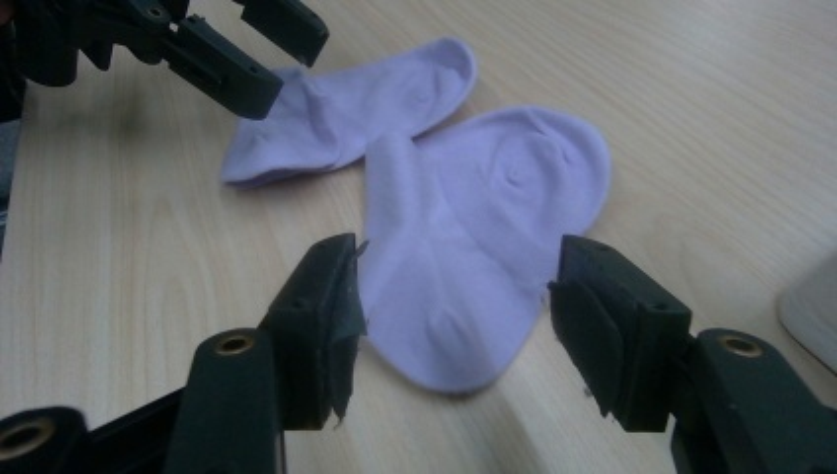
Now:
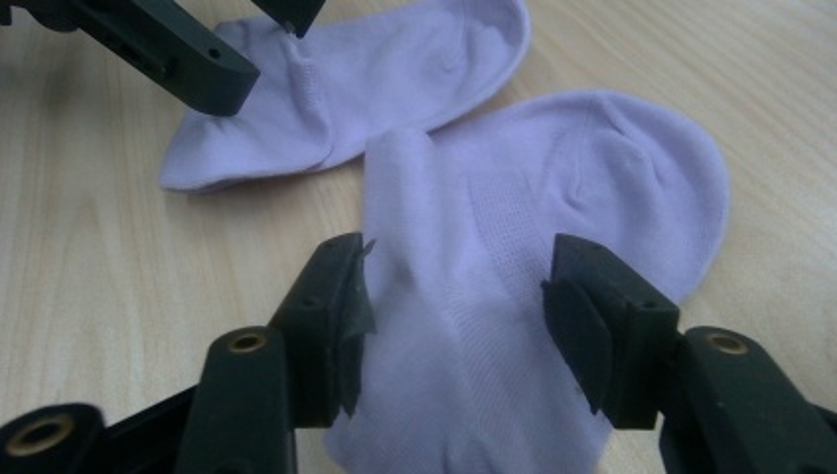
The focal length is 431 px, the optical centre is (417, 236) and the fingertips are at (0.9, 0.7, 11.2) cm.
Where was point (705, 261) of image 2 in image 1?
[596, 208]
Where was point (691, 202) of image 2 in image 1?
[588, 173]
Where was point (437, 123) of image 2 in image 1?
[416, 131]
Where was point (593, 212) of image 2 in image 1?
[525, 185]
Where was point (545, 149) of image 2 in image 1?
[492, 147]
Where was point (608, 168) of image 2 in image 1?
[535, 157]
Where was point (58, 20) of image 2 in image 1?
[150, 55]
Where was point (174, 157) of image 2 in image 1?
[233, 158]
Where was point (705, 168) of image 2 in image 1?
[594, 149]
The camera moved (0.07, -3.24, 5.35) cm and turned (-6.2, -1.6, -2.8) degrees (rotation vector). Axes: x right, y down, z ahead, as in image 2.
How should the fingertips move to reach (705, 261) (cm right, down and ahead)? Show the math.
Same point in image 1: (596, 208)
Lens distortion: small
Corrected for the turn = (596, 208) rotated by (6.2, 1.6, 2.8) degrees = (615, 169)
Disparity in y = 169 − 261 = -92 px
Pixels from centre = 169 − 236 = -67 px
Depth = (focal length × move down − pixels from centre × move ahead) ÷ disparity = (431 × (-3.24) − (-67) × 5.35) ÷ (-92) = (-1396.44 − (-358.45)) ÷ (-92) = -1037.99 ÷ (-92) = 11.3 cm
Right of the camera = (x − centre x) × depth ÷ focal length = (705 − 417) × 11.3 ÷ 431 = 7.6 cm
Down from the camera = (y − centre y) × depth ÷ focal length = (261 − 236) × 11.3 ÷ 431 = 0.7 cm
From the fingertips = (right, down, depth) − fingertips = (7.6, 0.7, 11.3) − (0.9, 0.7, 11.2) = (6.7, 0.0, 0.1) cm
Would the fingertips close on that exact spot? no
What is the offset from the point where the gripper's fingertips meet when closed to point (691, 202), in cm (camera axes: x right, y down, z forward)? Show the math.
Same point in image 1: (588, 173)
Lens distortion: small
Corrected for the turn = (588, 173) rotated by (6.2, 1.6, 2.8) degrees = (610, 132)
Disparity in x = 610 − 691 = -81 px
Pixels from centre = 610 − 417 = 193 px
Depth = (focal length × move right − pixels from centre × move ahead) ÷ disparity = (431 × 0.07 − 193 × 5.35) ÷ (-81) = (30.17 − 1032.55) ÷ (-81) = -1002.38 ÷ (-81) = 12.4 cm
Right of the camera = (x − centre x) × depth ÷ focal length = (691 − 417) × 12.4 ÷ 431 = 7.9 cm
Down from the camera = (y − centre y) × depth ÷ focal length = (202 − 236) × 12.4 ÷ 431 = -1.0 cm
From the fingertips = (right, down, depth) − fingertips = (7.9, -1.0, 12.4) − (0.9, 0.7, 11.2) = (7.0, -1.7, 1.2) cm
Would the fingertips close on that exact spot? no
